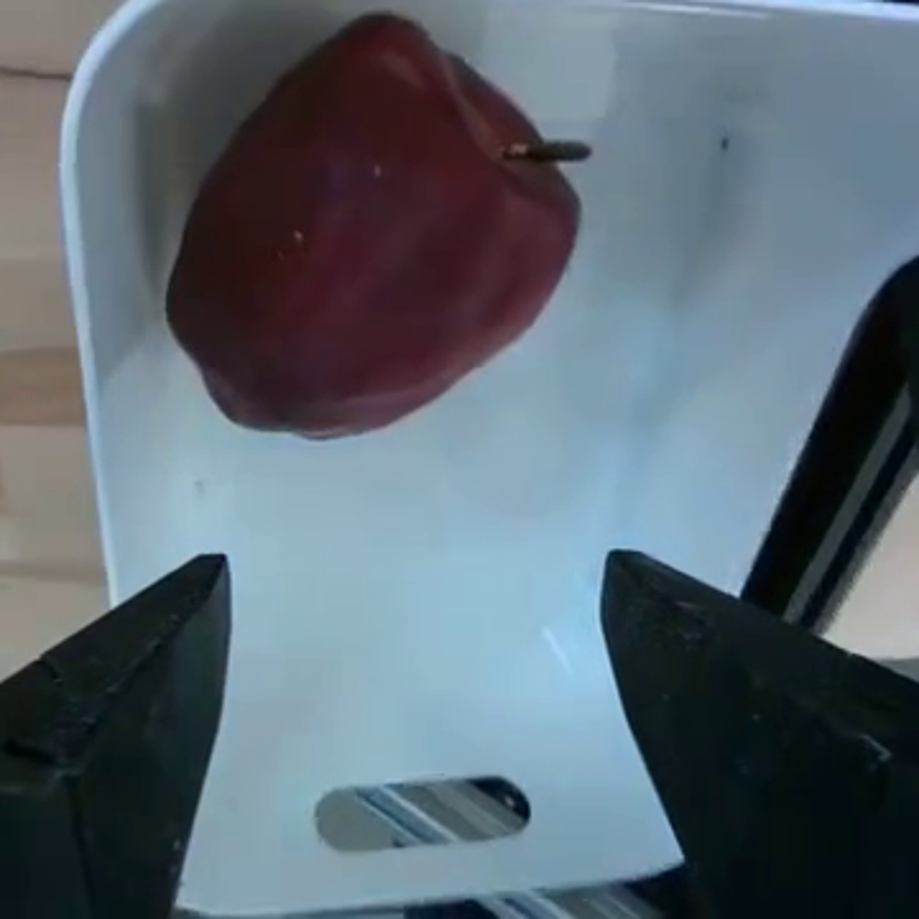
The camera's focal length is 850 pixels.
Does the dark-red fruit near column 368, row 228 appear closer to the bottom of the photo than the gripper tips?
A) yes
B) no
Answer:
B)
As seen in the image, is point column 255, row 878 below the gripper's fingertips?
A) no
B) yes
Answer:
B)
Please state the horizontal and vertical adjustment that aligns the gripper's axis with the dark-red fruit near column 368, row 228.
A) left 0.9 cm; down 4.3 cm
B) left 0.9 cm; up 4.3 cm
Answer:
B)
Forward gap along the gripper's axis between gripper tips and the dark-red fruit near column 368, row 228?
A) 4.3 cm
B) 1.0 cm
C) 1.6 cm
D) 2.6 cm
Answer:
A)
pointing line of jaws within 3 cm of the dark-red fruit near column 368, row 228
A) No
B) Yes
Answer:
A)
